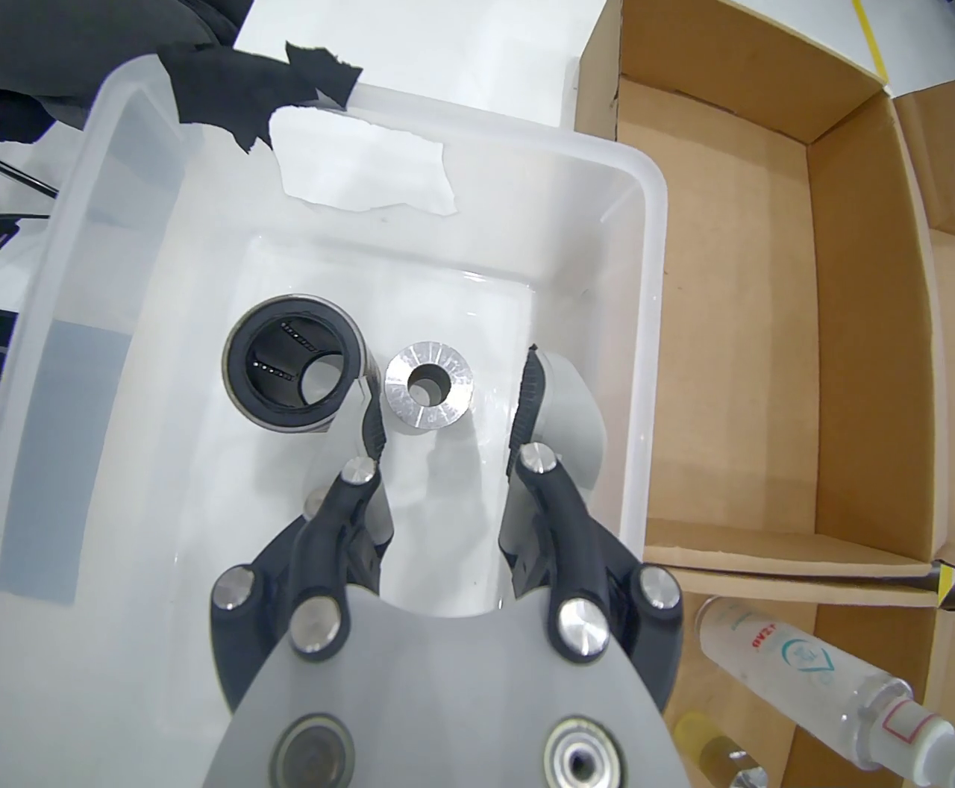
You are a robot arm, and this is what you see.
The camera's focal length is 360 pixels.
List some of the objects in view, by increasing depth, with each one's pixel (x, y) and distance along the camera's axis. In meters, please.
black ring bearing: [267, 354]; 0.141 m
silver metal cylinder: [428, 385]; 0.165 m
translucent plastic bin: [130, 478]; 0.175 m
cardboard box: [800, 428]; 0.232 m

